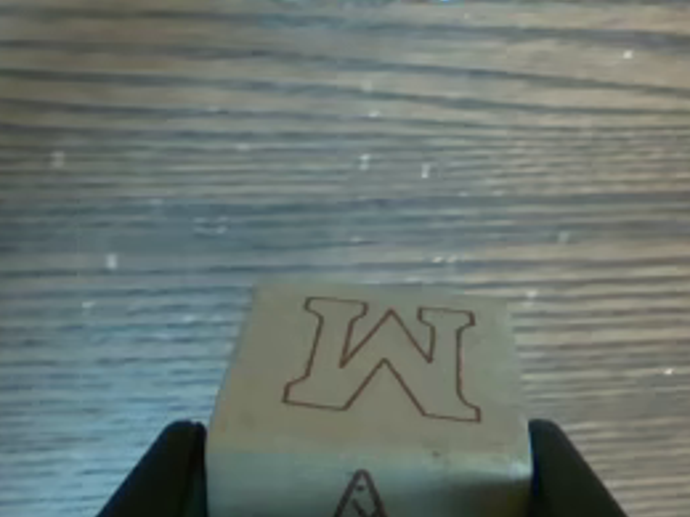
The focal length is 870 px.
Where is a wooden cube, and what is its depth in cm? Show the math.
Position in the image: (370, 449)
Endpoints: (208, 463), (529, 463)
Size in the image = 529 - 208 = 321 px
Physical size ≈ 2.9 cm
Depth = focal length × physical size / size in the image = 870 × 2.9 / 321 = 7.9 cm
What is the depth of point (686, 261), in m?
0.196
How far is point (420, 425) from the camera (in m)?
0.080
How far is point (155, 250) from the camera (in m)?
0.171
